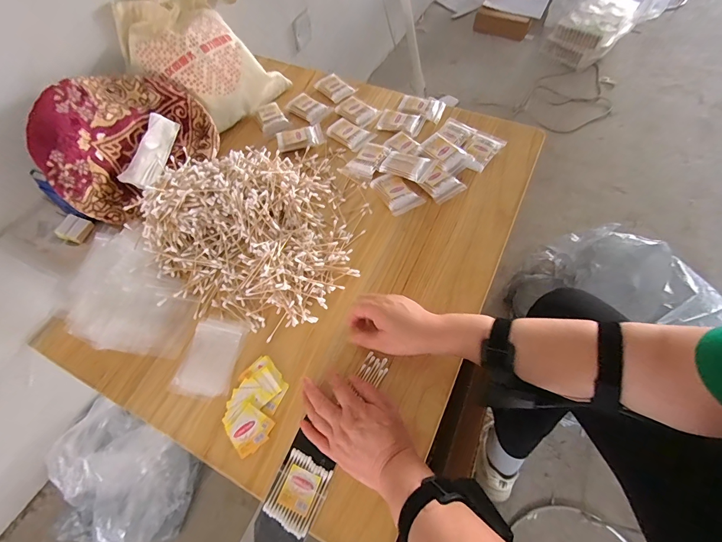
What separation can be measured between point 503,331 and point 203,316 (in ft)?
1.392

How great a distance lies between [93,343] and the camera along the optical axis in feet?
1.671

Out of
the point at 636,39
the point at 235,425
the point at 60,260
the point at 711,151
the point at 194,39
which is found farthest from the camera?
the point at 636,39

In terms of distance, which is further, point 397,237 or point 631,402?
point 397,237

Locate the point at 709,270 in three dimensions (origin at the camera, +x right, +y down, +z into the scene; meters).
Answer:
(1.074, -0.003, 1.096)

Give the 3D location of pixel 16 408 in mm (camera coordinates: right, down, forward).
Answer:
(-927, 370, 958)

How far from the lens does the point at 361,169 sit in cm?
66.0

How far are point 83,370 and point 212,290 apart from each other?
20.9cm

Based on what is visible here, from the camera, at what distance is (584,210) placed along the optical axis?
1255 millimetres

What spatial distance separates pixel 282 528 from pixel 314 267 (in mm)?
335

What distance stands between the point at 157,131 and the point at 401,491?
67.9 centimetres

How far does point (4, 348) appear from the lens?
560 mm

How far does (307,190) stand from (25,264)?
46.4 centimetres

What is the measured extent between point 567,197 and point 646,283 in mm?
493

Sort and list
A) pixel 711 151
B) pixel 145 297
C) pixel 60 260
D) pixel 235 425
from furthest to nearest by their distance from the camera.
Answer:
1. pixel 711 151
2. pixel 60 260
3. pixel 145 297
4. pixel 235 425

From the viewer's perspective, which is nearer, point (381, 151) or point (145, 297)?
point (145, 297)

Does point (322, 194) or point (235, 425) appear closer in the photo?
point (235, 425)

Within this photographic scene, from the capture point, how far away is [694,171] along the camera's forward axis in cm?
127.3

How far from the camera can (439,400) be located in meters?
0.466

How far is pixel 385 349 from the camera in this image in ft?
1.478

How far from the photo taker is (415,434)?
17.88 inches

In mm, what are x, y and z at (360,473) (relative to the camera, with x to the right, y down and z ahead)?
(-1, 236, 415)

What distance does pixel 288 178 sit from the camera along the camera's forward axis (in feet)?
2.017
